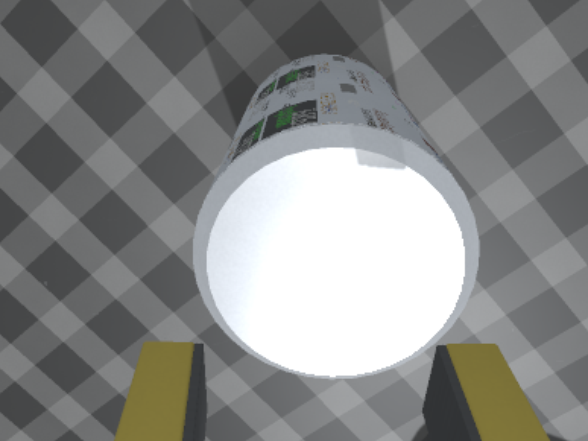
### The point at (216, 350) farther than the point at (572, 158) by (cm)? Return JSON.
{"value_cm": 4.2}

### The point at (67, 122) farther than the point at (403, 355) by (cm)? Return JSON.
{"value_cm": 10.4}

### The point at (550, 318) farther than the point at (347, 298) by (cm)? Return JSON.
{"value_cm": 14.1}

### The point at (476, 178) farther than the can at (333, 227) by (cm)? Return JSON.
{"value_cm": 12.3}

